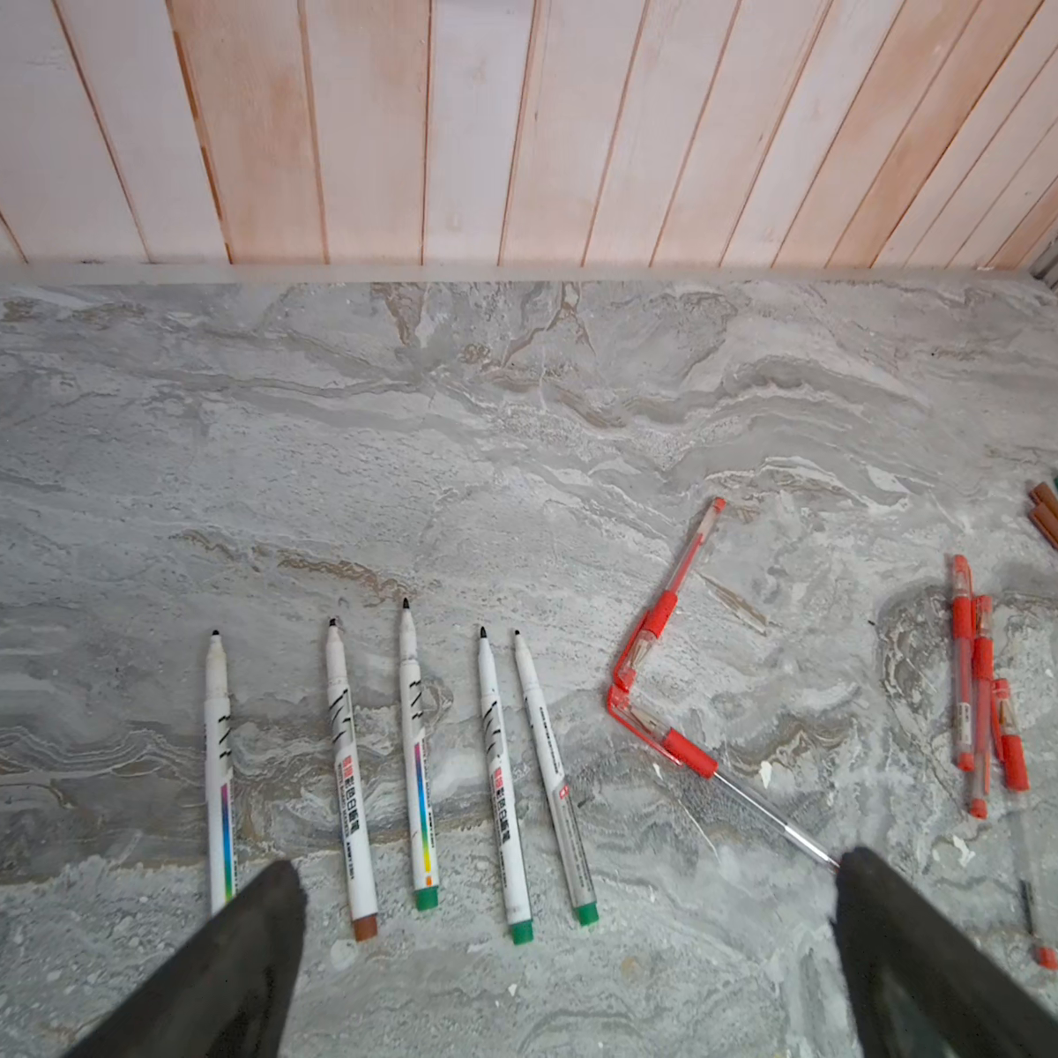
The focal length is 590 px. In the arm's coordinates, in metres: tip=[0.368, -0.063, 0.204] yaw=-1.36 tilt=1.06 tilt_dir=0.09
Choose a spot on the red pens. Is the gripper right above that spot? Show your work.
Red pens: pixel (964, 661)
Going straight down, the gripper lands at: (466, 937)
Error right in the image ≈ 0.305 m
Error up in the image ≈ 0.138 m
Image right, in the arm's axes = (cos(yaw), sin(yaw)) = (cos(-1.36), sin(-1.36)) = (0.209, -0.978)
Image up, in the arm's axes = (-sin(yaw), cos(yaw)) = (0.978, 0.209)
Move = error right * image right + error up * image up = 0.305 * (0.209, -0.978) + 0.138 * (0.978, 0.209) = (0.199, -0.269) m
Target = tip + move = (0.368, -0.063) + (0.199, -0.269) = (0.567, -0.332) m
Length of the move = sqrt(0.199^2 + (-0.269)^2) = 0.335 m
Lined up (within 0.02 m)? 0.335 >= 0.02, so no
